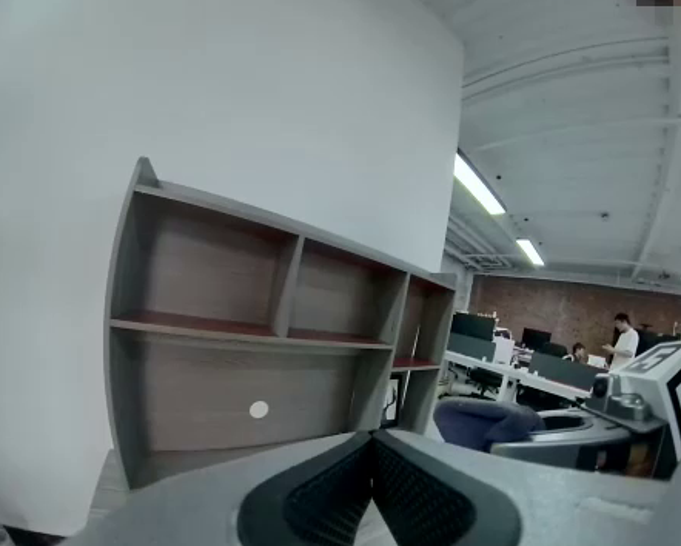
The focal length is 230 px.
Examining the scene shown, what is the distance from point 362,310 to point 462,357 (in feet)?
7.876

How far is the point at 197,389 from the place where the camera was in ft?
1.531

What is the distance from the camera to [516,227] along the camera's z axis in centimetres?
334.0

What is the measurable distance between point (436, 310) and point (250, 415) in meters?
0.692

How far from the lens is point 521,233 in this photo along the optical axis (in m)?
3.429

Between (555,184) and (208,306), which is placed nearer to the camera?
(208,306)

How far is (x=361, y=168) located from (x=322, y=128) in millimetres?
164

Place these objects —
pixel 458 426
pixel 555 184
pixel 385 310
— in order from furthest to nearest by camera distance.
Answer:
pixel 555 184, pixel 385 310, pixel 458 426

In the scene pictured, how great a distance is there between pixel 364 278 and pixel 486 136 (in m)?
2.333

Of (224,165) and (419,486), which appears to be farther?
(224,165)

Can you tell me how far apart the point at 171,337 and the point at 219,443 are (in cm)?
30.0

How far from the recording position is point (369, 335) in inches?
27.32

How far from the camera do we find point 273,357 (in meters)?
0.565

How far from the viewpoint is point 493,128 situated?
1.843 metres

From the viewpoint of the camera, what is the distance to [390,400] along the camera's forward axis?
0.750 meters

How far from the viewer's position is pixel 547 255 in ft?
12.307

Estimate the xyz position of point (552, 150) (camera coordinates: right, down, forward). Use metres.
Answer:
(2.017, -1.350, 1.691)

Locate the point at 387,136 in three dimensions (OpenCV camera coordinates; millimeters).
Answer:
(151, -486, 777)

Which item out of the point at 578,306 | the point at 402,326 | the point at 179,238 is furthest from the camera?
the point at 578,306

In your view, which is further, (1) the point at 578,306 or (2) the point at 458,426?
(1) the point at 578,306

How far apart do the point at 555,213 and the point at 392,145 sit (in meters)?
3.386

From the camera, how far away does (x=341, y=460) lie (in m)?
0.072

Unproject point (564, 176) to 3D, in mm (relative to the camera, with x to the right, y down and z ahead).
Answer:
(2433, -1234, 1890)
